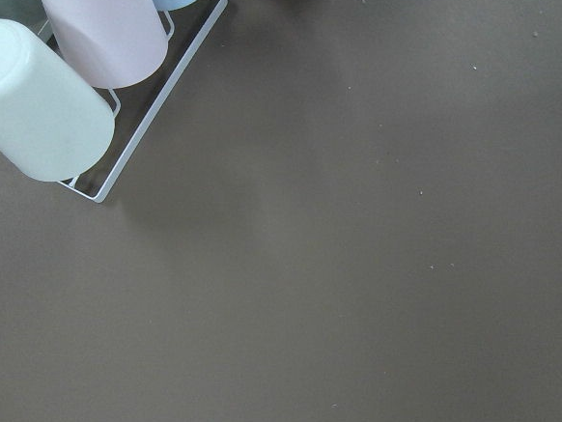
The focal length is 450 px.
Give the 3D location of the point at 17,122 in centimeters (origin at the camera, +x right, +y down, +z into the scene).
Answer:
(-15.3, -5.2, 26.0)

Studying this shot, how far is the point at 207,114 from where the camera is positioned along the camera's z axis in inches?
16.06

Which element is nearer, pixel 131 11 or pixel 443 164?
pixel 131 11

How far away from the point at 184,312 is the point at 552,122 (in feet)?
1.21

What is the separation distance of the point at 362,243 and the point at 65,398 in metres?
0.28

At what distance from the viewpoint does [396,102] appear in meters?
0.41

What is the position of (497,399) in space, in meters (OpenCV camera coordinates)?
(0.177, 0.154, 0.365)

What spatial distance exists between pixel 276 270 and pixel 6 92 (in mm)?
232

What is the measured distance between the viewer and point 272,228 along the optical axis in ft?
1.28

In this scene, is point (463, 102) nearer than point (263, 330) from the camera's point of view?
No

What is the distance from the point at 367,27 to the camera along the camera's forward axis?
0.43 metres

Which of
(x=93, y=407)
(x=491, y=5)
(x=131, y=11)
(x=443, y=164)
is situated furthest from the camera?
(x=491, y=5)

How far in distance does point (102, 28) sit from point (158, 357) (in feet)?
0.82

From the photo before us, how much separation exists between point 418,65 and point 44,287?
38.6cm

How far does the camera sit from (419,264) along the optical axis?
0.39m

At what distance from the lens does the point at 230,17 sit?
0.43m

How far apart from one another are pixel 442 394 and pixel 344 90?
275 millimetres

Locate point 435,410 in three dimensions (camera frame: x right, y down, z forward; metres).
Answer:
(0.126, 0.163, 0.363)

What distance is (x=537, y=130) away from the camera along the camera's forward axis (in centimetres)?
40.9

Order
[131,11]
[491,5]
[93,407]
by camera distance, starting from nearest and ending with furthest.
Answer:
[131,11], [93,407], [491,5]

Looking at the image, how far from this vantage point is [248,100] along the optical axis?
1.348 ft

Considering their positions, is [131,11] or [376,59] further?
[376,59]

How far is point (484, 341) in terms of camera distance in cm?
37.4
